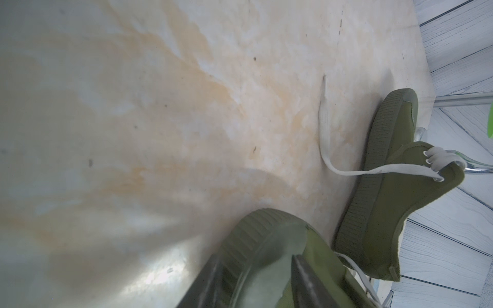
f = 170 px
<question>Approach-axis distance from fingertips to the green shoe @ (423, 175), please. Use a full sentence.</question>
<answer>Along where the gripper points, the separation between its tips and the green shoe @ (423, 175) is 101 mm.</answer>
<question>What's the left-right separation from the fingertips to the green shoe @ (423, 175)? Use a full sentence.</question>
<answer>Taken left-right from the claw, the green shoe @ (423, 175) is located 190 mm to the right.</answer>
